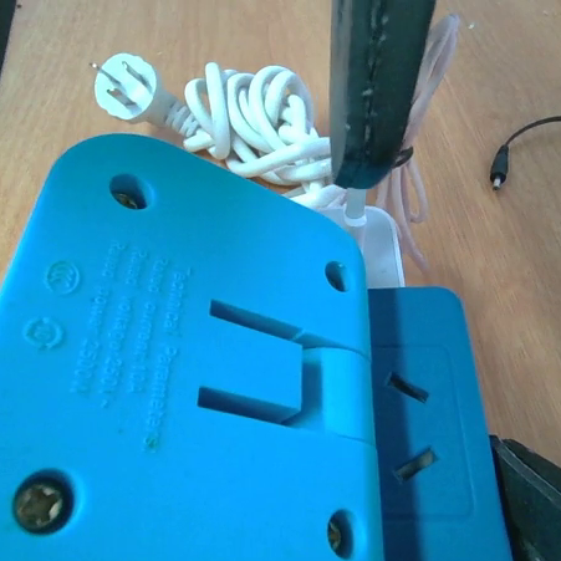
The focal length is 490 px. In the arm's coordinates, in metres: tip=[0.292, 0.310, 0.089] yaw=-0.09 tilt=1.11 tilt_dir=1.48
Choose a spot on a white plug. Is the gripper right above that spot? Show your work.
White plug: at (128, 87)
Going straight down, the gripper lands at: (295, 468)
Gap right in the image ≈ -0.089 m
Gap up in the image ≈ 0.208 m
Image right, in the arm's axes = (cos(yaw), sin(yaw)) = (cos(-0.09), sin(-0.09)) = (0.996, -0.090)
Image up, in the arm's axes = (-sin(yaw), cos(yaw)) = (0.090, 0.996)
Move = gap right · image right + gap up · image up = -0.089 · (0.996, -0.090) + 0.208 · (0.090, 0.996) = (-0.070, 0.215) m
Target = tip + move = (0.292, 0.310) + (-0.070, 0.215) = (0.222, 0.525) m
Distance to move = √((-0.070)² + 0.215²) = 0.226 m
Lined up (within 0.02 m)? 0.226 ≥ 0.02, so no
